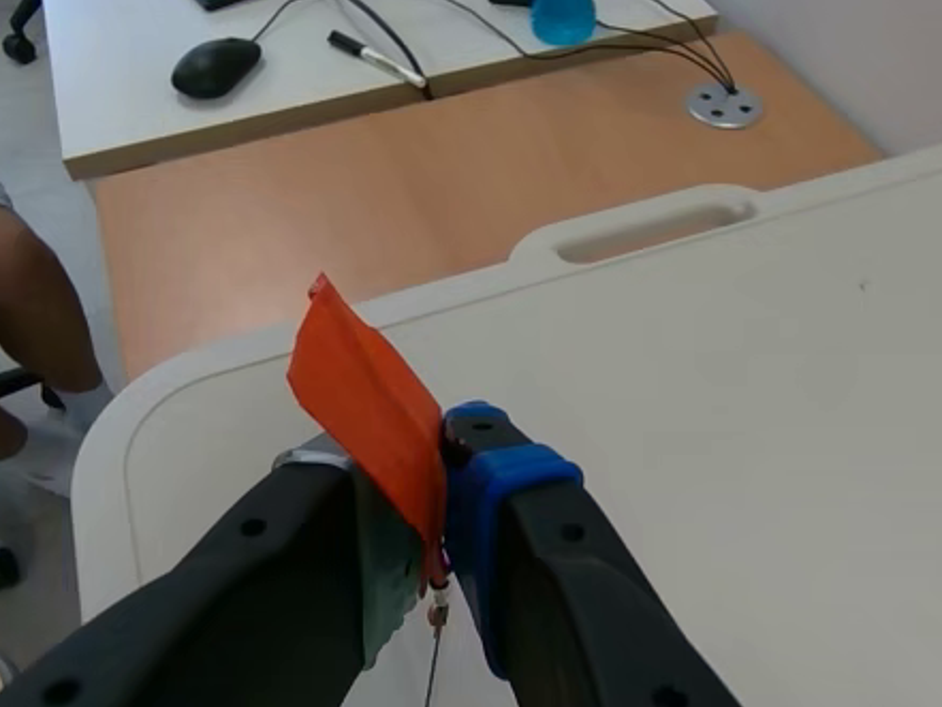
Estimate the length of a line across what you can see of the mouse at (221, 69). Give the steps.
Physical span ≈ 5.3 cm
Opposite edges: (196, 47), (236, 83)
Apparent span = √((236 − 196)² + (83 − 47)²) = 54 px
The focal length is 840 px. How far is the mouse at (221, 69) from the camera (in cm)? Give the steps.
Distance = focal length × physical span / apparent span = 840 × 5.3 / 54 = 82.4 cm
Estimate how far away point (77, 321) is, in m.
1.162
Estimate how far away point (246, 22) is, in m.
0.891
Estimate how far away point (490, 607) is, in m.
0.106
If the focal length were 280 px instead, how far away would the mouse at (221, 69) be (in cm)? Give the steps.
Distance = focal length × physical span / apparent span = 280 × 5.3 / 54 = 27.5 cm
